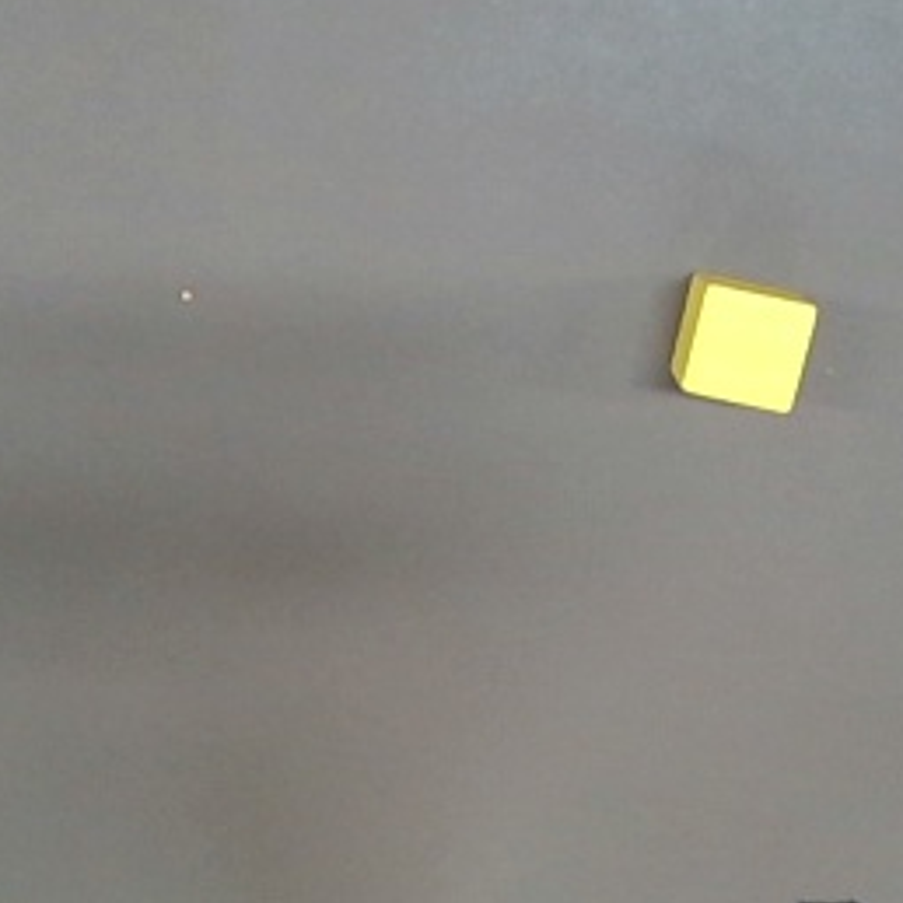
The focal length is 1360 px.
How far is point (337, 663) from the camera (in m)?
0.683
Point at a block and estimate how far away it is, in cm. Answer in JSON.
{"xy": [740, 348], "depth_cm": 59.1}
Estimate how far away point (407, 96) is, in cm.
61.8
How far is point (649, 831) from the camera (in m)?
0.700
